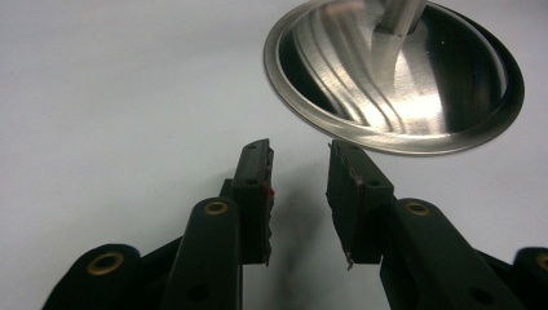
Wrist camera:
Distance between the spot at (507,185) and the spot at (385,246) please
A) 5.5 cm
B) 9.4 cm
B
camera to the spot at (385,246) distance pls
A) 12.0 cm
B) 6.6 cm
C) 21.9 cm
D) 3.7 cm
B
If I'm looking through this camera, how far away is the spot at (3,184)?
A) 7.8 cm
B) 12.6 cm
B
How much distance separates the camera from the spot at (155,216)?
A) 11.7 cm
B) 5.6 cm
A
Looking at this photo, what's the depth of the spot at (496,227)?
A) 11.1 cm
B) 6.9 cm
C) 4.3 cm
A
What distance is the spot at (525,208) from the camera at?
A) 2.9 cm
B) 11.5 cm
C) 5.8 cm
B
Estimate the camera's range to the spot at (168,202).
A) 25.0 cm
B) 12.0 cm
B
